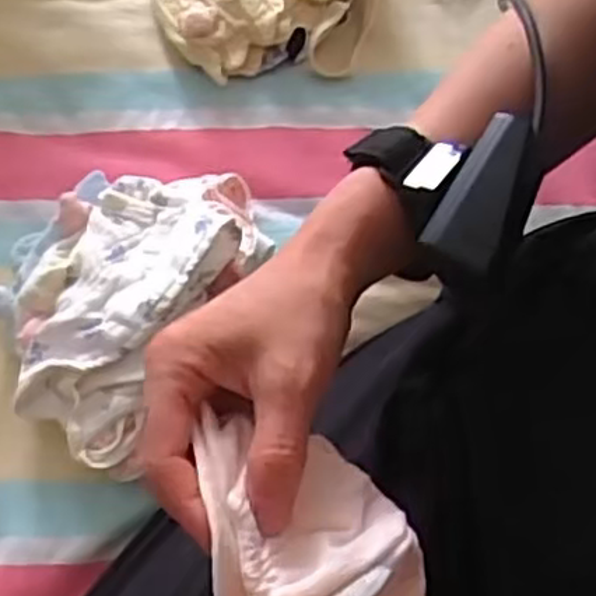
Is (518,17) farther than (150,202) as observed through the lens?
No

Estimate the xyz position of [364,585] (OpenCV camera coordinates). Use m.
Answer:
(0.023, 0.101, 0.332)

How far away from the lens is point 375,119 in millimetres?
620

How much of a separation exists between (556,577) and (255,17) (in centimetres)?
40.7

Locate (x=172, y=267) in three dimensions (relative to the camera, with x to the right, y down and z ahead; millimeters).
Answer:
(-72, -18, 514)

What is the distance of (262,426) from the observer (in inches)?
13.44

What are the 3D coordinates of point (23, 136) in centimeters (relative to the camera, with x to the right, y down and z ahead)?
(-19.2, -11.3, 61.5)

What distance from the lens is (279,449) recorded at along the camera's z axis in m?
0.34

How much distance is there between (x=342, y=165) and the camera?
0.61m

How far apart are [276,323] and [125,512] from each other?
22.0 cm

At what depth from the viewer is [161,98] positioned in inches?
24.56

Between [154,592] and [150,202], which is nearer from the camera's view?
[154,592]

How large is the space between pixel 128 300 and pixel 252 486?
20.5 cm

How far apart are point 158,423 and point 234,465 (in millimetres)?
33

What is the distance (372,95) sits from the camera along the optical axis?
2.049ft

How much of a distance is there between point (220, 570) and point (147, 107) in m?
0.38

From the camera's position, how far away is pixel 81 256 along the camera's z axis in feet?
1.79

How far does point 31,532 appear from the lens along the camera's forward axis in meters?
0.52

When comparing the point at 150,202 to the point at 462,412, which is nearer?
the point at 462,412

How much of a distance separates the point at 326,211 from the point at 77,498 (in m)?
0.25

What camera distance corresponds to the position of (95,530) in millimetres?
518
